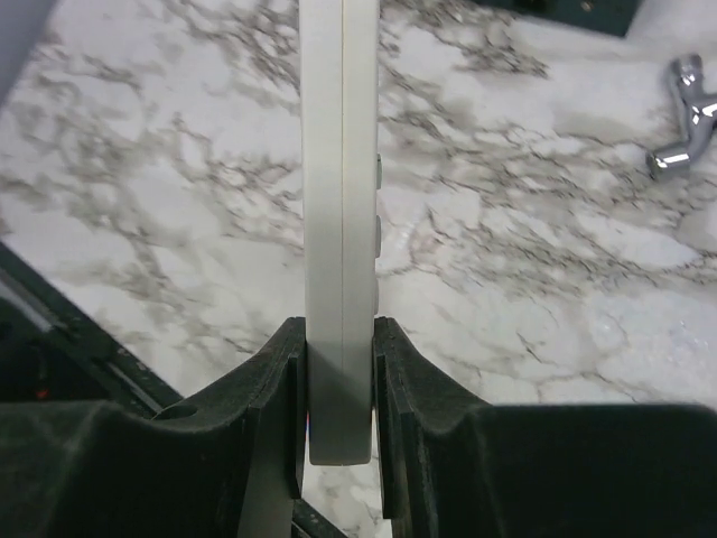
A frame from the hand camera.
Estimate how far from the lens point (248, 158) is.
401 millimetres
Work out how far point (271, 34) is from the camera's viewpoint.
412 millimetres
distance from camera to point (380, 135)?
364 millimetres
What's the camera depth reading for point (539, 321)?
308 millimetres
700 millimetres: is point (578, 336) farther than that from the camera? Answer yes or no.
no
how far between point (380, 135) and point (589, 70)
162 millimetres
camera to point (589, 70) distance pls
320 millimetres
Work out how far point (434, 108) is from the camera's viewpoint.
353 millimetres
